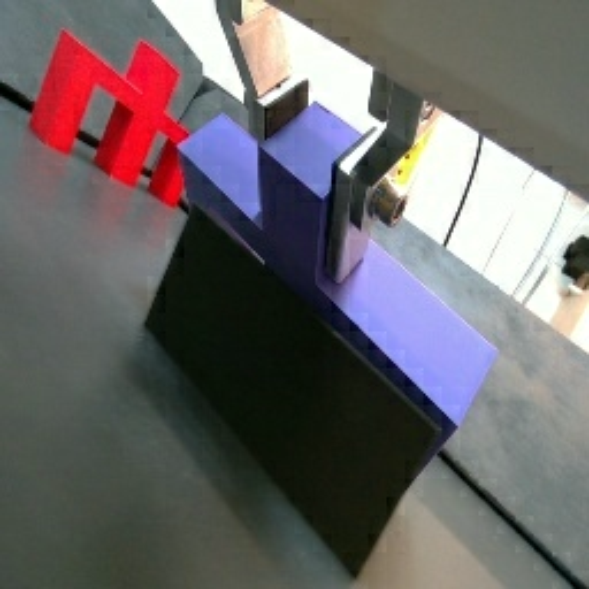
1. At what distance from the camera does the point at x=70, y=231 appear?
~19.4 cm
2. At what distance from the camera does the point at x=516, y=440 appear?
~33.3 cm
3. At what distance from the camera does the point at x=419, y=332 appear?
~13.4 cm
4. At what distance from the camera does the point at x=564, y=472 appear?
~32.0 cm
